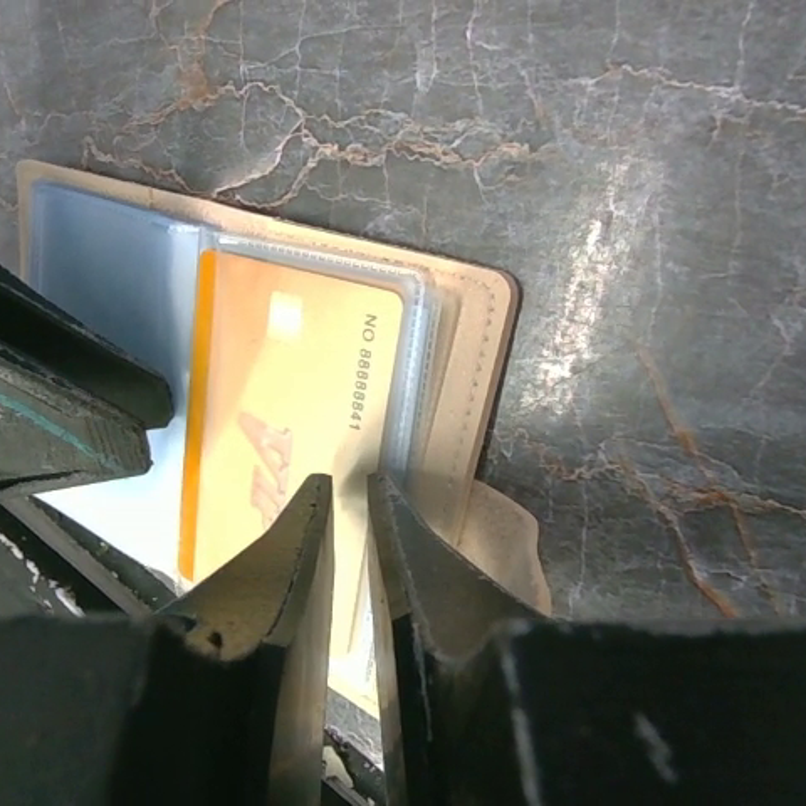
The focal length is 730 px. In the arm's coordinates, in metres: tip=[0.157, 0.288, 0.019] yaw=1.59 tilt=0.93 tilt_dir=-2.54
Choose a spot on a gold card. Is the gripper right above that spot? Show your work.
Gold card: pixel (299, 328)
Where the gripper would land: (382, 478)
Error right in the image ≈ -0.016 m
Error up in the image ≈ 0.032 m
Image right, in the arm's axes = (cos(yaw), sin(yaw)) = (cos(1.59), sin(1.59)) = (-0.019, 1.000)
Image up, in the arm's axes = (-sin(yaw), cos(yaw)) = (-1.000, -0.019)
Move = error right × image right + error up × image up = -0.016 × (-0.019, 1.000) + 0.032 × (-1.000, -0.019) = (-0.032, -0.017) m
New position = tip + move = (0.157, 0.288) + (-0.032, -0.017) = (0.125, 0.271) m
Distance to move = √((-0.032)² + (-0.017)²) = 0.036 m
Lined up (within 0.02 m)? 0.036 ≥ 0.02, so no
